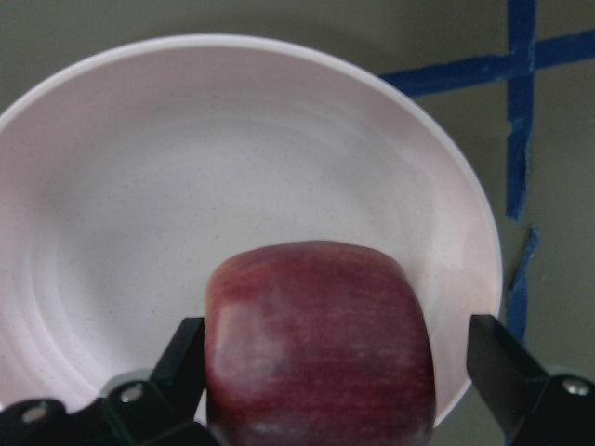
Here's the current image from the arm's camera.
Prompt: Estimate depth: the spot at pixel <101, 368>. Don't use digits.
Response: nineteen centimetres

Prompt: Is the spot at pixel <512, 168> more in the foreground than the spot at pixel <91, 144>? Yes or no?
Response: no

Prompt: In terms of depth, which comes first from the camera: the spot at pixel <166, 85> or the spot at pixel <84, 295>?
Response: the spot at pixel <166, 85>

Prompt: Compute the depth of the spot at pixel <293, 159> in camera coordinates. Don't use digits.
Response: sixteen centimetres

